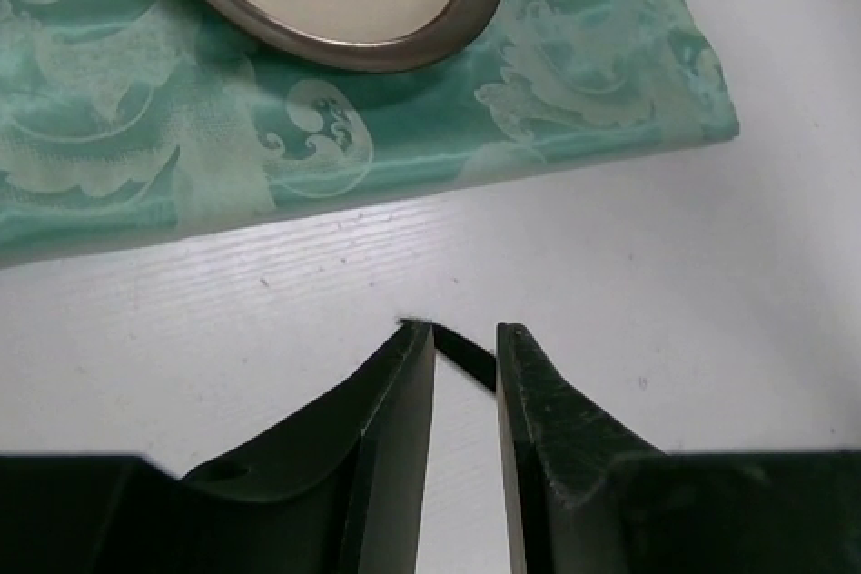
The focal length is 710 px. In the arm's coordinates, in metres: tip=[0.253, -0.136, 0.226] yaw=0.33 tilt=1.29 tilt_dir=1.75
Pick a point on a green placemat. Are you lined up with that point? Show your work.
Green placemat: at (80, 102)
Going straight down, the gripper lands at: (263, 438)
Gap right in the image ≈ -0.102 m
Gap up in the image ≈ 0.148 m
Image right, in the arm's axes = (cos(yaw), sin(yaw)) = (cos(0.33), sin(0.33)) = (0.946, 0.324)
Image up, in the arm's axes = (-sin(yaw), cos(yaw)) = (-0.324, 0.946)
Move = gap right × image right + gap up × image up = -0.102 × (0.946, 0.324) + 0.148 × (-0.324, 0.946) = (-0.144, 0.107) m
Goal = tip + move = (0.253, -0.136) + (-0.144, 0.107) = (0.109, -0.029) m
Length of the move = √((-0.144)² + 0.107²) = 0.179 m
Lined up (within 0.02 m)? 0.179 ≥ 0.02, so no
